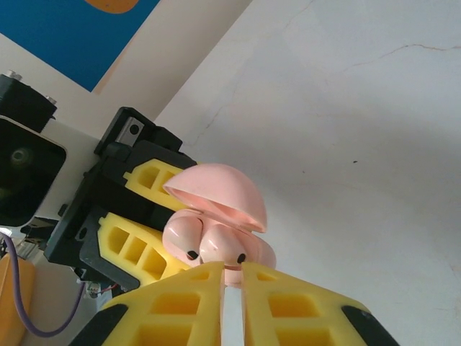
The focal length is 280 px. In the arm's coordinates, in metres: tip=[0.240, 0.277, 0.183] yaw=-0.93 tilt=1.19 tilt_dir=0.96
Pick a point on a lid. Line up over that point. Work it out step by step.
Lid: pixel (215, 189)
Going straight down, the gripper lands at: (233, 274)
Offset right in the image ~ 0.004 m
Offset up in the image ~ 0.025 m
Image right, in the arm's axes = (cos(yaw), sin(yaw)) = (cos(-0.93), sin(-0.93)) = (0.598, -0.802)
Image up, in the arm's axes = (-sin(yaw), cos(yaw)) = (0.802, 0.598)
Move = offset right * image right + offset up * image up = 0.004 * (0.598, -0.802) + 0.025 * (0.802, 0.598) = (0.022, 0.012) m
Target = tip + move = (0.240, 0.277) + (0.022, 0.012) = (0.262, 0.289) m
Distance to move = sqrt(0.022**2 + 0.012**2) = 0.025 m
Lined up before the move (within 0.02 m)? 0.025 >= 0.02, so no
